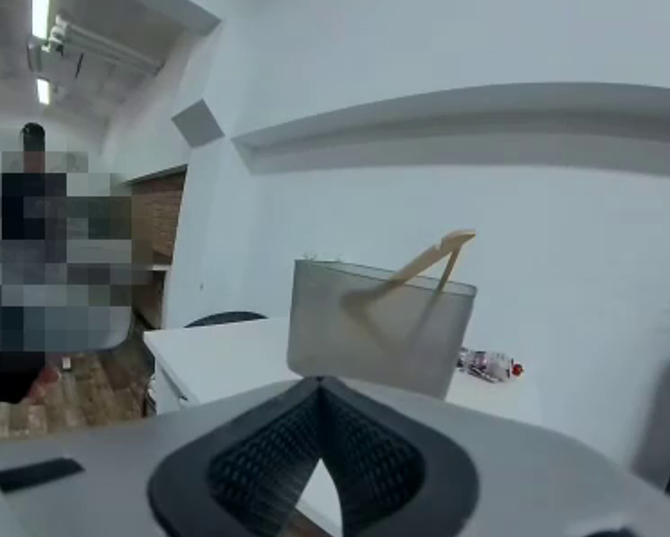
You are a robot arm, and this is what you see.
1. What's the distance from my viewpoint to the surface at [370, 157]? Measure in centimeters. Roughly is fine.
92 cm.
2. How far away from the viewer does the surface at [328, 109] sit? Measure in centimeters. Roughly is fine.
83 cm.
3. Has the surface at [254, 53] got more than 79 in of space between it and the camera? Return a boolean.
False
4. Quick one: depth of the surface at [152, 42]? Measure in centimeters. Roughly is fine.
218 cm.
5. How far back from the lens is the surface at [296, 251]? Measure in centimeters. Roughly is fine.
111 cm.
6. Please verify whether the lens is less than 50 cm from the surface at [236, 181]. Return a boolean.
False
